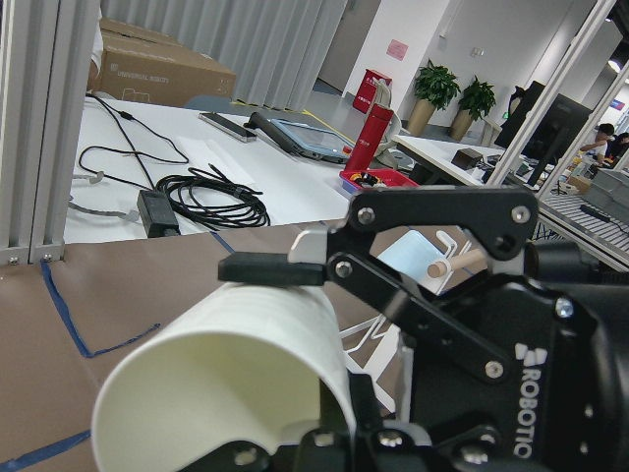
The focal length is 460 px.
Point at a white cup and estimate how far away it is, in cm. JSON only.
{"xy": [232, 373], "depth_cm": 18.7}
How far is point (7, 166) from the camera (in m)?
0.40
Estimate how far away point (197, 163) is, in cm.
103.1
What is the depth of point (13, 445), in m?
0.32
